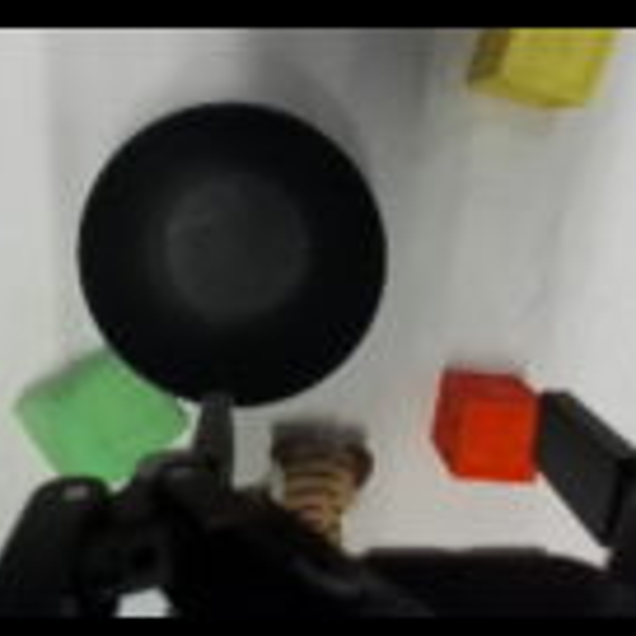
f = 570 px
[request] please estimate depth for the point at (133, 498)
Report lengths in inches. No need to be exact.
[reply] 4
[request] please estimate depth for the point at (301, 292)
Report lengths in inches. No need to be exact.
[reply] 15
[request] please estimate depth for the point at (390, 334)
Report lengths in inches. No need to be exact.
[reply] 16
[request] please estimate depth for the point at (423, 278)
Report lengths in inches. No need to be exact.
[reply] 16
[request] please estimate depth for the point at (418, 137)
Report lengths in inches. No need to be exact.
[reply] 15
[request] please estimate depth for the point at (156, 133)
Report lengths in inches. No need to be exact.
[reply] 12
